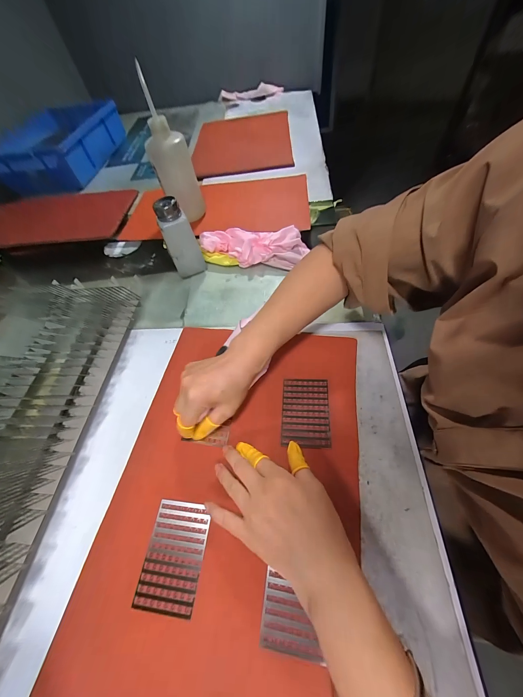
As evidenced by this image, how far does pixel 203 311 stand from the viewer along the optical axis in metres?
0.451

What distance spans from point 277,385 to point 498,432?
0.216 metres

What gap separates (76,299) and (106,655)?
46.1 cm

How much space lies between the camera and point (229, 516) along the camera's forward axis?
9.33 inches

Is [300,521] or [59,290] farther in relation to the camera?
[59,290]

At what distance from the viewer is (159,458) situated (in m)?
0.308

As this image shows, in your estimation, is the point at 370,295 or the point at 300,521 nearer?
the point at 300,521

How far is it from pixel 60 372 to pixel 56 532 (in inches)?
9.80

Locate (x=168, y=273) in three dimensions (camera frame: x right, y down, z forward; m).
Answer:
(-0.188, -0.151, 0.523)

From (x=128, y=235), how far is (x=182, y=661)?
2.087 ft

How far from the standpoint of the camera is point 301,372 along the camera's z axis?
347 mm

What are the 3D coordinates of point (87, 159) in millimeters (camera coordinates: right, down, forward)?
(-492, -533, 734)

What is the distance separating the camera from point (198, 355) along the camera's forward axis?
38.7 cm

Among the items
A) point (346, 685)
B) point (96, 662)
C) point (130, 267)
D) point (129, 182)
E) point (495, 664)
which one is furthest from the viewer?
point (129, 182)

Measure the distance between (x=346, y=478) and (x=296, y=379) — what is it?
0.126 metres

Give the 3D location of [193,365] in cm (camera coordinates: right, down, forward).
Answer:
(-7.8, 1.9, 30.0)

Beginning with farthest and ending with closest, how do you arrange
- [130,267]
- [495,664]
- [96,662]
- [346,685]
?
[130,267] → [495,664] → [96,662] → [346,685]

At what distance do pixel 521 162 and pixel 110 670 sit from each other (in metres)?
0.470

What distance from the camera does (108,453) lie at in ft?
1.059

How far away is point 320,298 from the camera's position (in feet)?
1.043

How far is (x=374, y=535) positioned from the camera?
0.249 metres

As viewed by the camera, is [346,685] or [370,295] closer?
[346,685]

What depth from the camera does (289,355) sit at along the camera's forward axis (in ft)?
1.199
